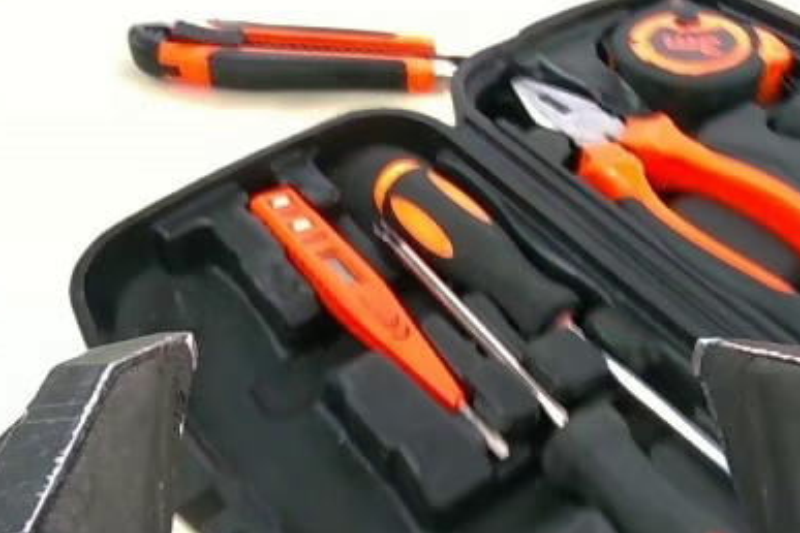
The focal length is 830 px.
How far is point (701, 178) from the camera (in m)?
0.270
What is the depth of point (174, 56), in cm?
35.2
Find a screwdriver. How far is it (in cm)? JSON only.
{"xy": [350, 288], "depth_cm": 24.7}
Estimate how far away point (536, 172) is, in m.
0.270
